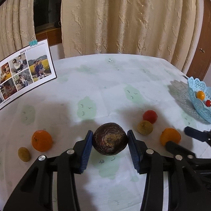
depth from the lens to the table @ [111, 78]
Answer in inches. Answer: About 11.6 inches.
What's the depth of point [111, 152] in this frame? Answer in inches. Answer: About 4.0 inches.
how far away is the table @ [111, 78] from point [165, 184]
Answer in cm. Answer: About 29.9 centimetres.
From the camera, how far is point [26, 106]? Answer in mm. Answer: About 209 millimetres.
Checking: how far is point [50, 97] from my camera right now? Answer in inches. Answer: About 9.2 inches.
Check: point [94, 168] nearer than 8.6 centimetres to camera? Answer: Nope.
